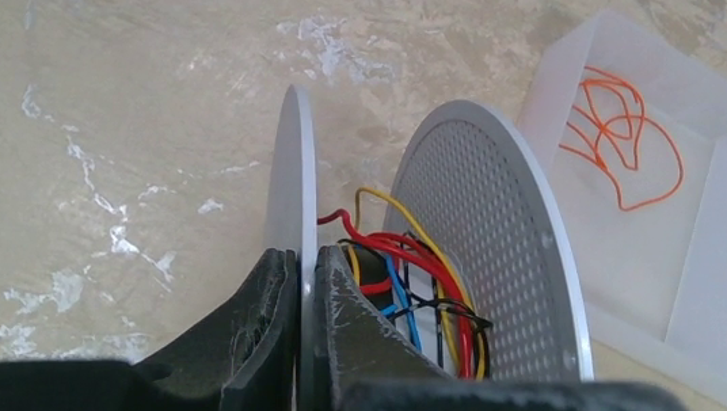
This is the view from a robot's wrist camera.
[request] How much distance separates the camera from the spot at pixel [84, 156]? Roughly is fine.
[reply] 30 centimeters
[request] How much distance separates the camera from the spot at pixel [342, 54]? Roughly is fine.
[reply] 35 centimeters
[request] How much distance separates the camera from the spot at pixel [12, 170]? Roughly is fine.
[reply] 29 centimeters
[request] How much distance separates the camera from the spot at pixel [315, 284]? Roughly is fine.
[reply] 12 centimeters
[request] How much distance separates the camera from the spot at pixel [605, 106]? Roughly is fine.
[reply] 40 centimeters
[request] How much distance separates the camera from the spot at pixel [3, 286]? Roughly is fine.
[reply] 28 centimeters
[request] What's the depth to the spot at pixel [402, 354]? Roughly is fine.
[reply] 8 centimeters
